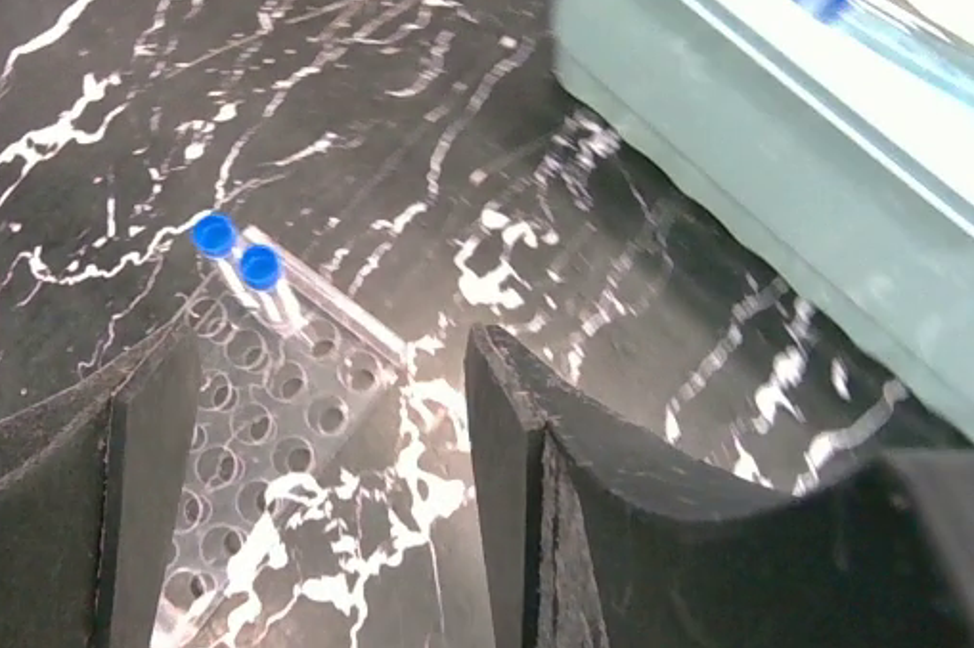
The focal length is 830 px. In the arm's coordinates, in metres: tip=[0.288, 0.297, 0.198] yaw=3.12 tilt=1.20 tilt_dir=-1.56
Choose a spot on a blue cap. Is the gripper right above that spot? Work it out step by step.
Blue cap: pixel (215, 230)
Where the gripper would land: (382, 440)
Offset right in the image ≈ -0.045 m
Offset up in the image ≈ 0.056 m
Image right, in the arm's axes = (cos(yaw), sin(yaw)) = (cos(3.12), sin(3.12)) = (-1.000, 0.022)
Image up, in the arm's axes = (-sin(yaw), cos(yaw)) = (-0.022, -1.000)
Move = offset right × image right + offset up × image up = -0.045 × (-1.000, 0.022) + 0.056 × (-0.022, -1.000) = (0.044, -0.057) m
New position = tip + move = (0.288, 0.297) + (0.044, -0.057) = (0.332, 0.240) m
Length of the move = √(0.044² + (-0.057)²) = 0.072 m
Lined up (within 0.02 m)? 0.072 ≥ 0.02, so no
